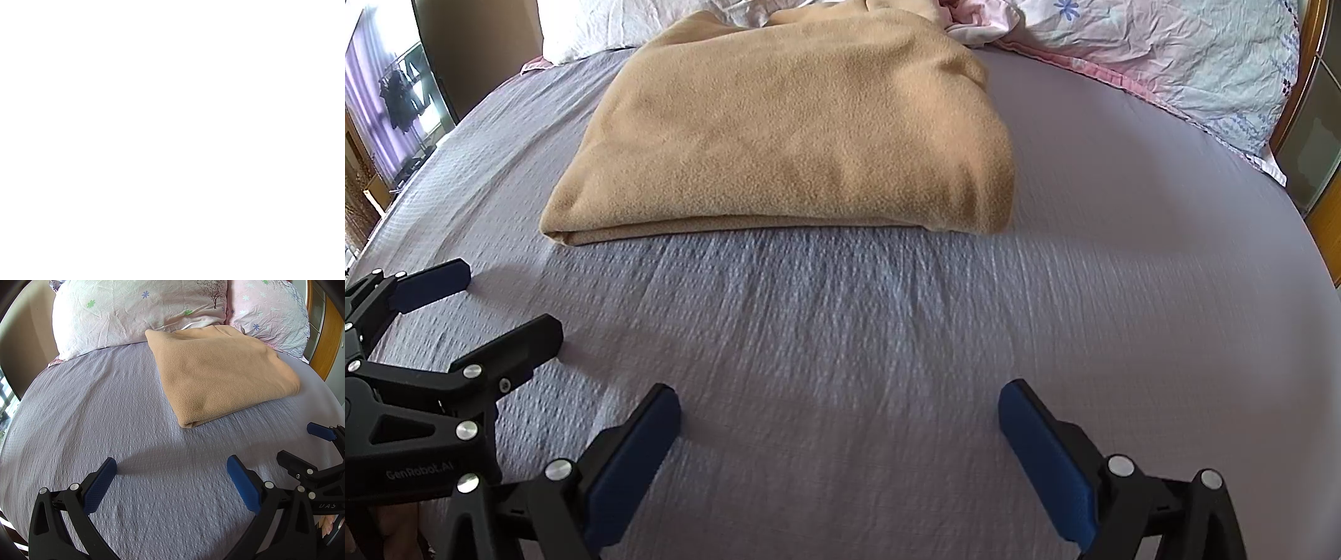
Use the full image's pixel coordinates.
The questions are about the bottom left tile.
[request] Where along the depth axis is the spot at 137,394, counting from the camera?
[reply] 0.18 meters
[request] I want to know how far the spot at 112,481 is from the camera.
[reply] 0.11 meters
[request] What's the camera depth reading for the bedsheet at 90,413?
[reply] 0.16 meters
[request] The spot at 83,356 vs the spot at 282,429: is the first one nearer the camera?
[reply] no
